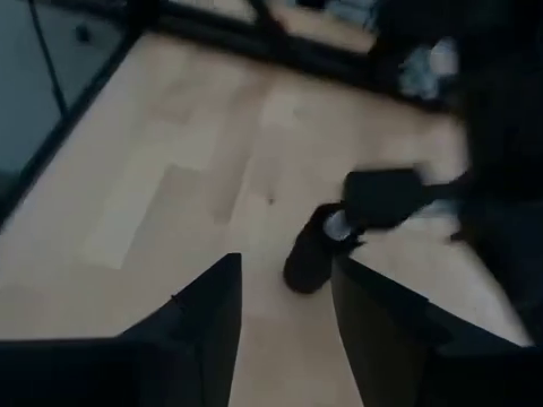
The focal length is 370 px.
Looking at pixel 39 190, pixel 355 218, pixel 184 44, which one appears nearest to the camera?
pixel 355 218

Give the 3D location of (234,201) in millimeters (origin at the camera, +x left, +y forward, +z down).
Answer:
(41, 400, -2)

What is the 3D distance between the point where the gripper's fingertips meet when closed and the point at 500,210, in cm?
12.0

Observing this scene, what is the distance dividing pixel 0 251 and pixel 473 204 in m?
0.373

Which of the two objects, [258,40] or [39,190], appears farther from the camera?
[258,40]

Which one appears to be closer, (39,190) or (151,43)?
(39,190)

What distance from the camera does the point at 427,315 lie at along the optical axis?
6.9 cm

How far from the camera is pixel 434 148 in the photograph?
1.694 ft

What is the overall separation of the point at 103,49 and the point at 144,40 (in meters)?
0.062

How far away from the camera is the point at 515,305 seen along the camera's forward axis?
0.184 metres

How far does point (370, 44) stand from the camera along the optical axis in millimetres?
618

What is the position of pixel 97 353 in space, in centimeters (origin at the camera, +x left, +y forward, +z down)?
(1.7, 3.4, 1.4)

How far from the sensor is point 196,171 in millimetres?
414

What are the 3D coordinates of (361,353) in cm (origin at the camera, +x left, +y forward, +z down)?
(-2.0, 8.4, 3.4)

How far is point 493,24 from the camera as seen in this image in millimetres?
184

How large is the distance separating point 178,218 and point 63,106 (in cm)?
20.8

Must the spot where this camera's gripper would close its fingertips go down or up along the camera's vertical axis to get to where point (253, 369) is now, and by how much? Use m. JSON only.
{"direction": "down", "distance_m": 0.121}

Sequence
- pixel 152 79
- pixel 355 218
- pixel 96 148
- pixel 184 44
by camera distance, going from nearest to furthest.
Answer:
pixel 355 218 < pixel 96 148 < pixel 152 79 < pixel 184 44

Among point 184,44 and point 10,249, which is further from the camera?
point 184,44

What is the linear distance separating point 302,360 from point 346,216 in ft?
0.611

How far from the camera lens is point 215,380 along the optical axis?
0.069 meters

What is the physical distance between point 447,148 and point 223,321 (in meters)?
0.524

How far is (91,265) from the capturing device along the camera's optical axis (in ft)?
1.079

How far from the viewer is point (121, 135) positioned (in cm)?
42.3

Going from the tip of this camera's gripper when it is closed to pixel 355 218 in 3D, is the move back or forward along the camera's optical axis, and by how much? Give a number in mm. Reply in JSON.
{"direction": "forward", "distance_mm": 76}

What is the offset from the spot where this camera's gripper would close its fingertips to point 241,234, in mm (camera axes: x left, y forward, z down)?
(36, 269, 13)

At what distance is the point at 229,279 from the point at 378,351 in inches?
1.39
